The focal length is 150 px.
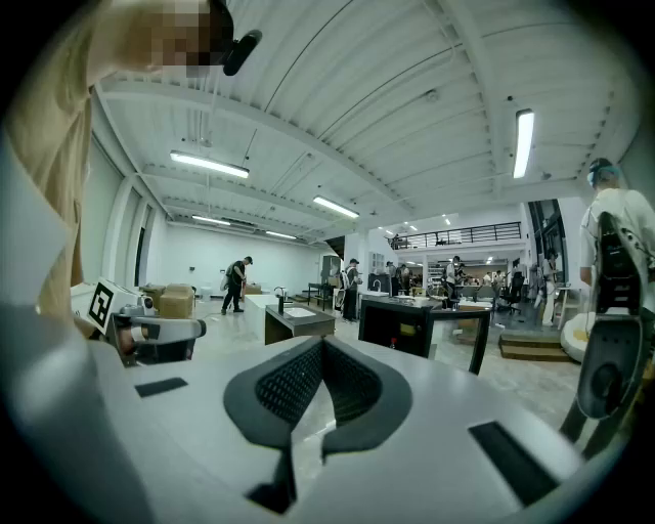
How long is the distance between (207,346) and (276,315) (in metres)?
1.484

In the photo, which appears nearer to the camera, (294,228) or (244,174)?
(244,174)

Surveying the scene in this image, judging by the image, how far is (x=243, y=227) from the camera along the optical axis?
5358 mm

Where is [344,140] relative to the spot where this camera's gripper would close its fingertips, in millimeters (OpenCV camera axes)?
(220, -1669, 1686)

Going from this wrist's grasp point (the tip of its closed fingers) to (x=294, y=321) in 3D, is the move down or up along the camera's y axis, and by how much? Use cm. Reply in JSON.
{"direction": "down", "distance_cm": 52.2}

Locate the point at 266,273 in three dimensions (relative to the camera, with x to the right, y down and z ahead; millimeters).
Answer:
(-2441, 552, 5831)

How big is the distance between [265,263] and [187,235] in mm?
3189

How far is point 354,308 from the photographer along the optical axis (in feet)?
13.048

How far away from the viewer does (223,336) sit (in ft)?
7.501

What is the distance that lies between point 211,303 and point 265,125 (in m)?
5.335

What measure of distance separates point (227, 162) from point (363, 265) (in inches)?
164.43

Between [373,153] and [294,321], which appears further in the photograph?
[373,153]

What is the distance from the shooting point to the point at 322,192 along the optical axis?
10.694 feet

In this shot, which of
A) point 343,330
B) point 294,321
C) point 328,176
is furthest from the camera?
point 343,330

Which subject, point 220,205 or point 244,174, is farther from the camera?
point 220,205

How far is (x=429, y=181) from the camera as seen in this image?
93.77 inches

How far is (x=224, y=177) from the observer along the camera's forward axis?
102.73 inches

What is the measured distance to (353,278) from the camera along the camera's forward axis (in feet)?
12.643

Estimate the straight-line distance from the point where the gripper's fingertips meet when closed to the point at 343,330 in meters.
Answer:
3.545

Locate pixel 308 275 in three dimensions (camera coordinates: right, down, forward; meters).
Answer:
(-0.870, 0.695, 6.621)

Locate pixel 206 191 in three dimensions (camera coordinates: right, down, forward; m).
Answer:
(-3.079, -1.709, 3.113)

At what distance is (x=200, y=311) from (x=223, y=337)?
1856mm

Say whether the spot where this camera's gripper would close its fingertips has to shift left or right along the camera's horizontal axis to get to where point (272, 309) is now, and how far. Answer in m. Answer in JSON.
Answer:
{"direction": "left", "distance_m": 0.651}

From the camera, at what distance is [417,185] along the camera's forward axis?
8.511 feet

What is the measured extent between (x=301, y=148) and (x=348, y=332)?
3.526 m

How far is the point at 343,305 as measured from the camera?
4.012 meters

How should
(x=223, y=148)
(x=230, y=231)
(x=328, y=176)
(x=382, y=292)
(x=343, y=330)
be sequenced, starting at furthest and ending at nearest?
(x=230, y=231)
(x=382, y=292)
(x=343, y=330)
(x=328, y=176)
(x=223, y=148)
